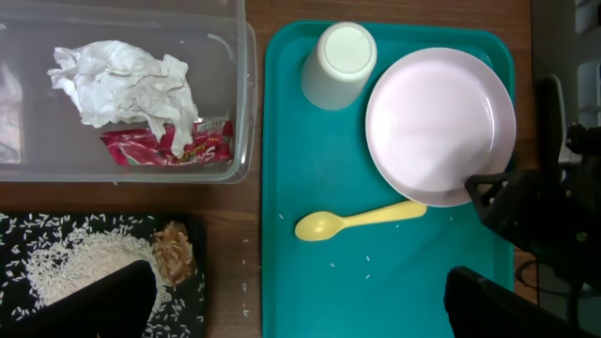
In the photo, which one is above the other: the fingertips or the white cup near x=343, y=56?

the white cup near x=343, y=56

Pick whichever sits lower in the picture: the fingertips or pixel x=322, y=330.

pixel x=322, y=330

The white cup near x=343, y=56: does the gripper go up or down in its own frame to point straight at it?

up

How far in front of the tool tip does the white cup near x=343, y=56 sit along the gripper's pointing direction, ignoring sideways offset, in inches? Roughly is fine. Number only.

9

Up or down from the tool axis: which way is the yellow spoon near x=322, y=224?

down

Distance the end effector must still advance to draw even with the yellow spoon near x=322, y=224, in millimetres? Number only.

216

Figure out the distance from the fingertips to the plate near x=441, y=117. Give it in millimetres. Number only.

343

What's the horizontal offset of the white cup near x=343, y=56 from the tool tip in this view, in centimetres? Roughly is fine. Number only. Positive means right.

4

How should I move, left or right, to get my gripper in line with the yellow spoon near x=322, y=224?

right

